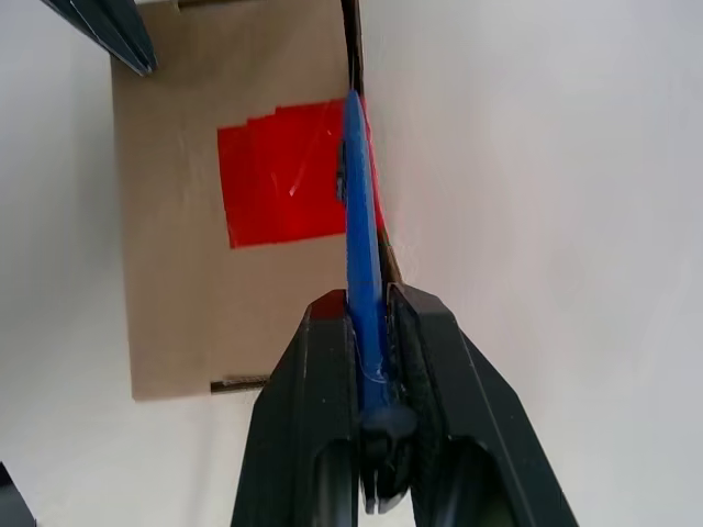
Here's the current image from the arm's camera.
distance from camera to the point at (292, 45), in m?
0.143 m.

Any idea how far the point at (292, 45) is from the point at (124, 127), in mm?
62 mm.

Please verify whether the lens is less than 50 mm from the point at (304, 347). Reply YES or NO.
NO.

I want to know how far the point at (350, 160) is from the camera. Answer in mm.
113 mm.

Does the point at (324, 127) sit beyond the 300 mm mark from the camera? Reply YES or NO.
NO.

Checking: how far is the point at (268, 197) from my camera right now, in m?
0.139 m.

